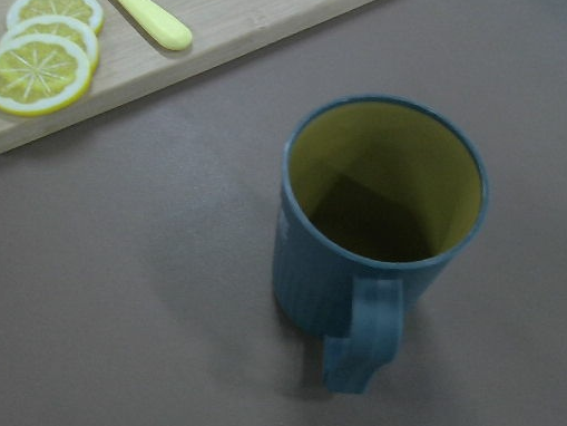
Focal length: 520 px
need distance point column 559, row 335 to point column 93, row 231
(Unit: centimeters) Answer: 25.7 centimeters.
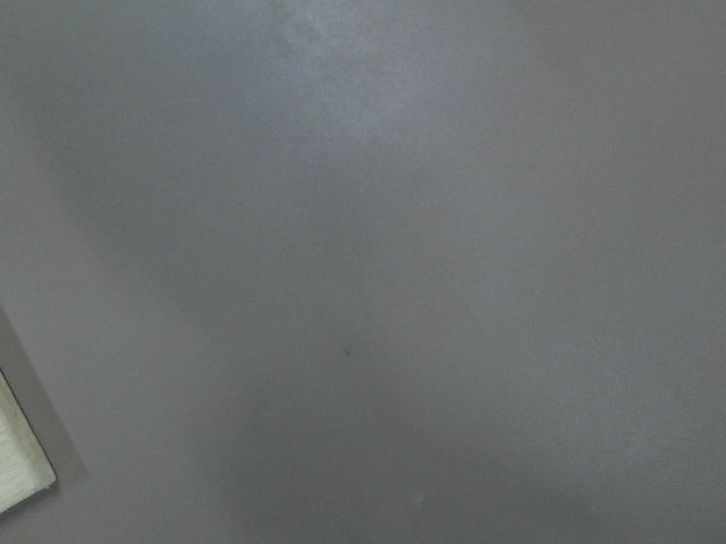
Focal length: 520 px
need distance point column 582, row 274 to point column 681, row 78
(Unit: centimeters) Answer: 12.1 centimeters.
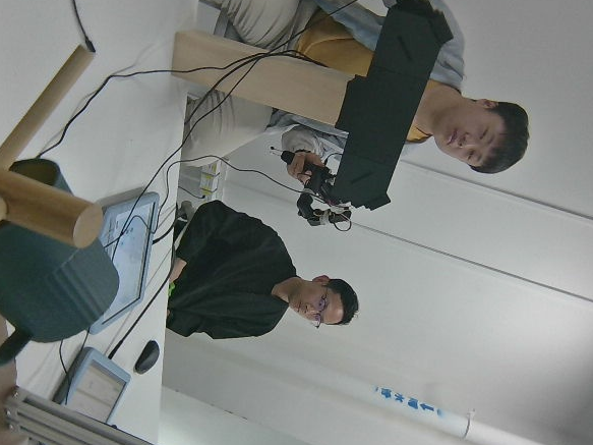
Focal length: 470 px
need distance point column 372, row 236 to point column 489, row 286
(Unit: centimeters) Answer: 66.6 centimeters.
